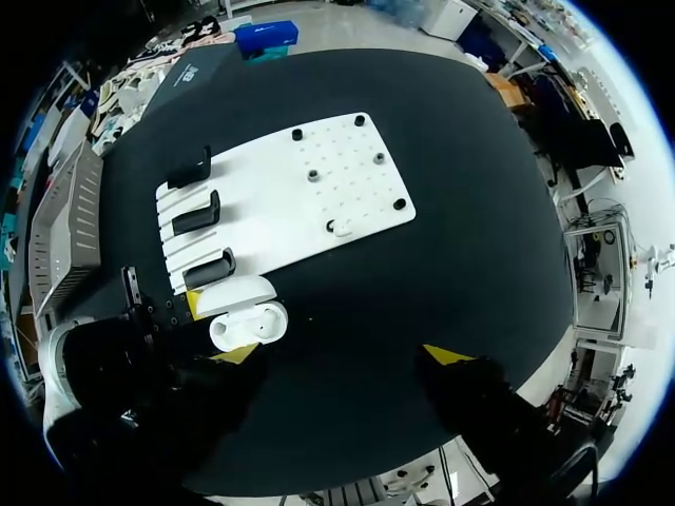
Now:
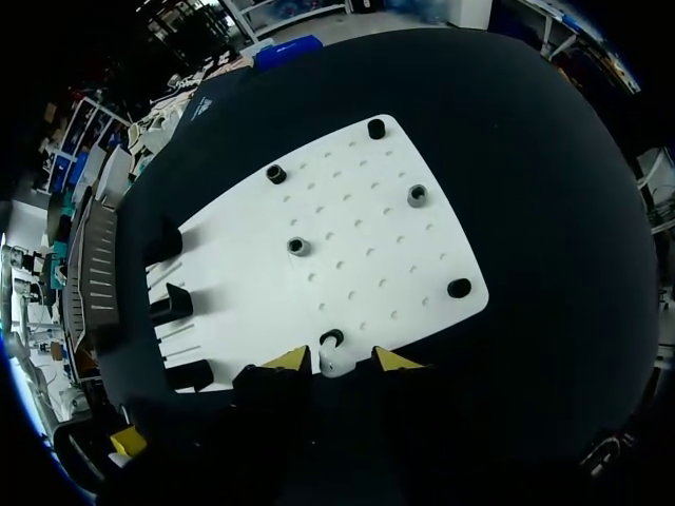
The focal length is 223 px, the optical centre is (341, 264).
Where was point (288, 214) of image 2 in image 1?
[303, 158]
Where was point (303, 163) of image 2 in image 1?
[313, 132]
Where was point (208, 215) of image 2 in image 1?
[237, 153]
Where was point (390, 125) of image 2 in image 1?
[367, 120]
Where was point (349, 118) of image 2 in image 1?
[341, 110]
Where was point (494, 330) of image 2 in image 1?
[420, 233]
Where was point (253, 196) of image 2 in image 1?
[277, 145]
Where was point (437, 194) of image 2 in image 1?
[389, 159]
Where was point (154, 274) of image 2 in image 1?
[168, 200]
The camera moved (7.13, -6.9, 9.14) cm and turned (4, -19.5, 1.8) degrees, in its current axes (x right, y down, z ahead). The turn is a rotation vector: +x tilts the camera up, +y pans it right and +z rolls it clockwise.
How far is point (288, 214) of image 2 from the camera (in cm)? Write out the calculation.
Same point in image 1: (303, 158)
Lens distortion: too large to triangulate
Depth by eye ≈ 14.9 cm
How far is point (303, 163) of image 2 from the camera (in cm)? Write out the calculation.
Same point in image 1: (313, 132)
Lens distortion: too large to triangulate
Depth by eye ≈ 15.2 cm
